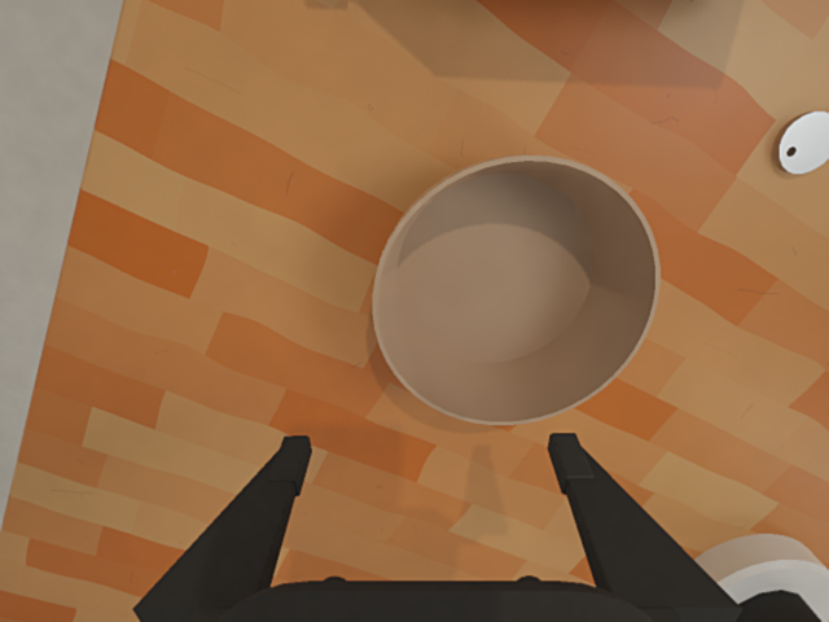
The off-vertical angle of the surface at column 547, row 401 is 5°.
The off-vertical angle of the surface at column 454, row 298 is 90°.
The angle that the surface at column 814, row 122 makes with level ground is 0°.
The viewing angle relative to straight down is 23°.
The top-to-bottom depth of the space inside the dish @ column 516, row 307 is 0.035 m.
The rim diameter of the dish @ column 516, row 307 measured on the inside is 0.097 m.
